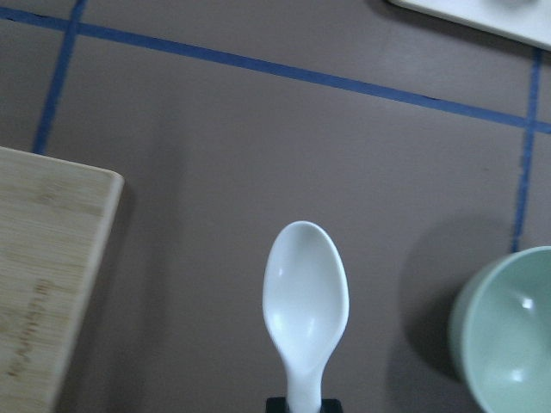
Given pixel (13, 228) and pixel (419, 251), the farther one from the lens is pixel (419, 251).
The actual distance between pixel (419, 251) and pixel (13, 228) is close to 31.1 cm.
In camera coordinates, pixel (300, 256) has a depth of 17.1 cm.
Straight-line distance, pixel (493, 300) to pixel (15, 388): 36.6 cm.
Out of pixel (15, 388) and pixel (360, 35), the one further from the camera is pixel (360, 35).
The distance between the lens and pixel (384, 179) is 33.7 cm.
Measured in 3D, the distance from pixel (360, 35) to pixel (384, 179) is 12.7 cm.
